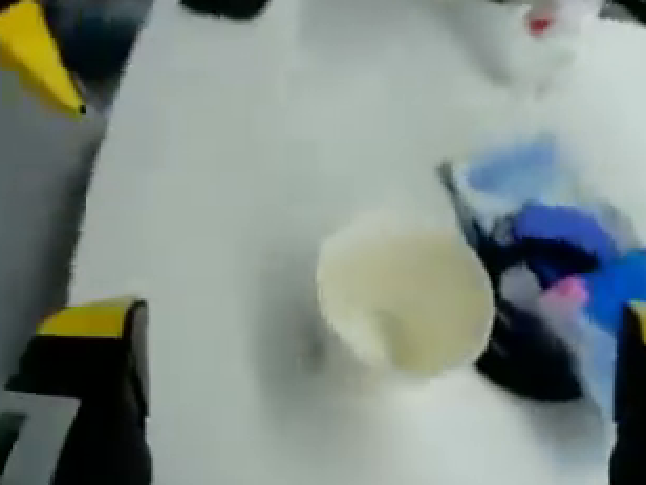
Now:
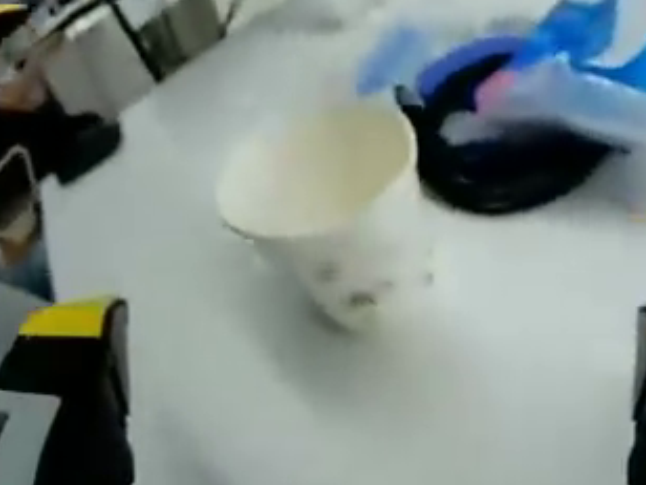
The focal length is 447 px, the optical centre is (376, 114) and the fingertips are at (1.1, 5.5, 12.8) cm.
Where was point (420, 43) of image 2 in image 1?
[548, 171]
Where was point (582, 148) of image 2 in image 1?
[570, 382]
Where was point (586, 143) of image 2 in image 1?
[574, 384]
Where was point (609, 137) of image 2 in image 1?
[590, 395]
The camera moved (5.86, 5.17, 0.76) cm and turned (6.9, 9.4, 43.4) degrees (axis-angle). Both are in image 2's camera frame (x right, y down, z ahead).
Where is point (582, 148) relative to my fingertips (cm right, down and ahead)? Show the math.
Match in image 1: (570, 382)
Lens distortion: too large to triangulate
Estimated depth ≈ 19.3 cm
Right of the camera ≈ 9.6 cm
Down from the camera ≈ 1.6 cm
Offset = (right, down, depth) - fingertips = (9.6, 1.6, 19.3) - (1.1, 5.5, 12.8) = (8.5, -3.9, 6.5) cm
Between the fingers? no
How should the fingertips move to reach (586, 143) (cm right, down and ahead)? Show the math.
Match in image 1: (574, 384)
Lens distortion: too large to triangulate
Estimated depth ≈ 19.2 cm
Right of the camera ≈ 9.8 cm
Down from the camera ≈ 1.4 cm
Offset = (right, down, depth) - fingertips = (9.8, 1.4, 19.2) - (1.1, 5.5, 12.8) = (8.7, -4.1, 6.4) cm
Between the fingers? no
